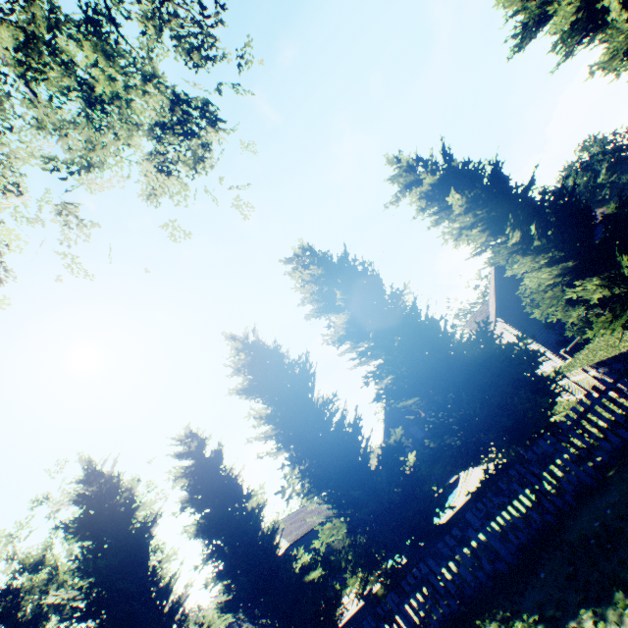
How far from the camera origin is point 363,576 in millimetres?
9969

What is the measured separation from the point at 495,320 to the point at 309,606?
30.1 metres

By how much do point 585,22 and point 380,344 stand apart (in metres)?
16.2

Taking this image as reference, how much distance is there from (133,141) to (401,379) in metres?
10.0

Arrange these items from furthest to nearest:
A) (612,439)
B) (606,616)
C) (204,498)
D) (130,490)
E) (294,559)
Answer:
(130,490) > (204,498) > (294,559) > (612,439) > (606,616)

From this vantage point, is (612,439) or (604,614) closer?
(604,614)

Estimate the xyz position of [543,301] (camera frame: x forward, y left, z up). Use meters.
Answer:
(11.20, -8.17, 0.44)

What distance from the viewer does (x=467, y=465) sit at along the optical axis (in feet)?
30.7

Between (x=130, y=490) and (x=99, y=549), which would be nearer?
(x=99, y=549)

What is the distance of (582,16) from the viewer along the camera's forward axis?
1308 centimetres

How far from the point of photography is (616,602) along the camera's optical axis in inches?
158

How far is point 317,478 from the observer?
1060cm

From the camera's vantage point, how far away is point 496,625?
5750 mm

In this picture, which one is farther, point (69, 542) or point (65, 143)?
point (69, 542)

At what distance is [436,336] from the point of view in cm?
1049

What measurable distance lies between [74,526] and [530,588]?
1742cm

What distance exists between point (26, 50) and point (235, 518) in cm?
1438

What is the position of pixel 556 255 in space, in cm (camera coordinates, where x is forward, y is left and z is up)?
(1102, -852, 205)

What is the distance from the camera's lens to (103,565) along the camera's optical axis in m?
13.0

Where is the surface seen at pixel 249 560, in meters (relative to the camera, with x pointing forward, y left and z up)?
(11.06, 2.26, -8.69)

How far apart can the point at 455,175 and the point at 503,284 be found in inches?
974

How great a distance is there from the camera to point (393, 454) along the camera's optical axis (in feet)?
35.6

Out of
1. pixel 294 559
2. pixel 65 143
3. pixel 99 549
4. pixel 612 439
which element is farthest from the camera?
pixel 99 549
